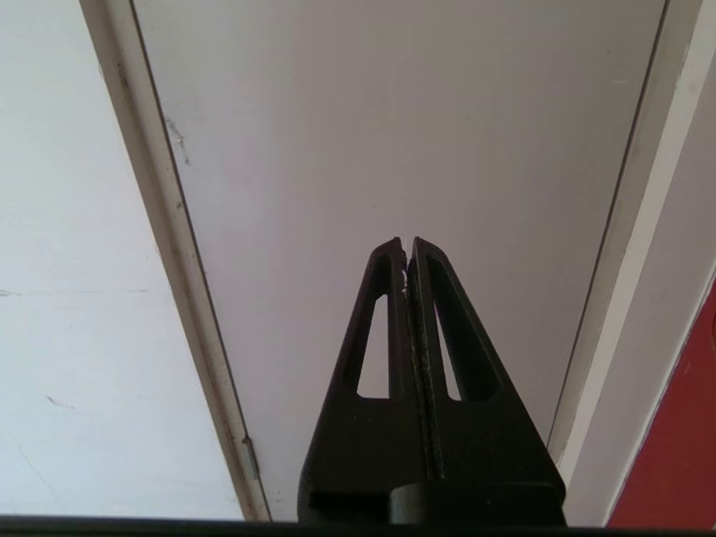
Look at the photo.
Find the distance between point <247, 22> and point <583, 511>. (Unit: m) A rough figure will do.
Roughly 0.95 m.

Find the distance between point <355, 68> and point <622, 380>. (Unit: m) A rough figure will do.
Roughly 0.56 m.

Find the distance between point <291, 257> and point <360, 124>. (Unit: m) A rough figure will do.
Roughly 0.20 m.

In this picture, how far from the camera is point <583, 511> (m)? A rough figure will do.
Roughly 0.87 m.

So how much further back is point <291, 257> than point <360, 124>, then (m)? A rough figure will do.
Roughly 0.10 m.

